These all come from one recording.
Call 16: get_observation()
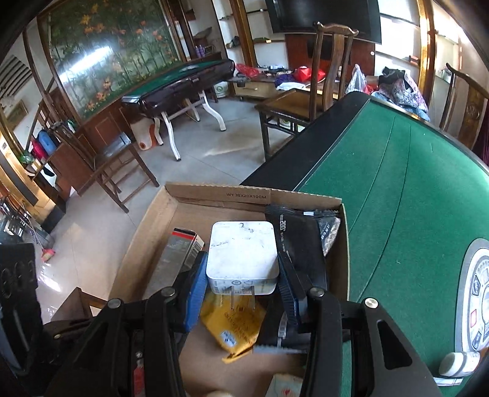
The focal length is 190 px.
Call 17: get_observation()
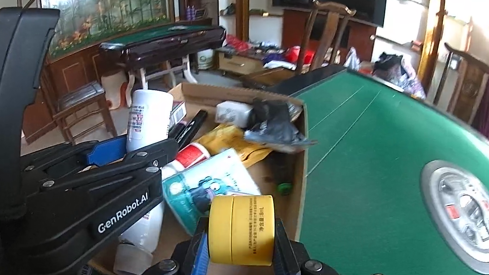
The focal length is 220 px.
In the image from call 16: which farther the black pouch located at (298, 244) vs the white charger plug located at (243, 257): the black pouch
